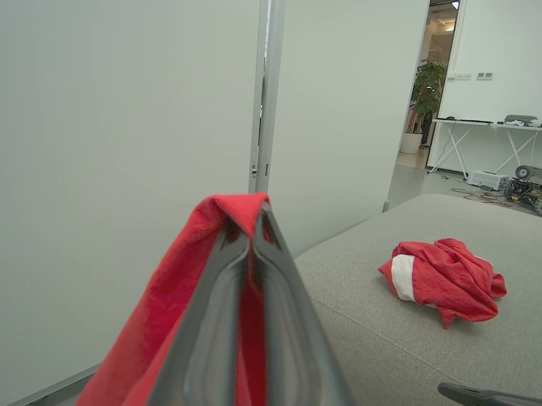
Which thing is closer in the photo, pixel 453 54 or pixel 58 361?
pixel 58 361

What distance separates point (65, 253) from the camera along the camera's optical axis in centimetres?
47.4

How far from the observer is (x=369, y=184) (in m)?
1.351

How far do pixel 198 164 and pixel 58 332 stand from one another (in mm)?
456

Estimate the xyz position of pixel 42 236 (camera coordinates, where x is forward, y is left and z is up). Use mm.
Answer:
(439, 400, -60)

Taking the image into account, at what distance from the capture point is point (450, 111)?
3854mm

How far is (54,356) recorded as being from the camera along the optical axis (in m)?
0.510

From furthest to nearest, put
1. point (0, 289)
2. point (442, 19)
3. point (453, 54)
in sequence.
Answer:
point (442, 19)
point (453, 54)
point (0, 289)

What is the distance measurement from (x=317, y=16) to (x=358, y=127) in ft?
1.544

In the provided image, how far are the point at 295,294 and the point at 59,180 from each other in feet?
1.717

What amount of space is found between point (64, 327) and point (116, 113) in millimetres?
441

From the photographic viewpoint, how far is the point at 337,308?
19.36 inches

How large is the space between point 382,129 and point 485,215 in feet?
1.740

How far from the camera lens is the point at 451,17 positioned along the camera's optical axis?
4.053 m

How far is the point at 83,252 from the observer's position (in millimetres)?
499

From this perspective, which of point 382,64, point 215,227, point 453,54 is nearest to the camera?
point 215,227

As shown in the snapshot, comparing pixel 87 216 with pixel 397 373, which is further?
pixel 87 216

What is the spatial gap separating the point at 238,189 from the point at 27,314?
0.528m

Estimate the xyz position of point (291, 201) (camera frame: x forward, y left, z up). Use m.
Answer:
(0.953, -0.071, 0.009)

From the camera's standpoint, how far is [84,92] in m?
0.422

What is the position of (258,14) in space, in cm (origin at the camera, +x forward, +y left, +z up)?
(63.2, 2.8, 45.0)

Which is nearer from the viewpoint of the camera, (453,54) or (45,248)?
(45,248)

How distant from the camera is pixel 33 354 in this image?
18.82 inches
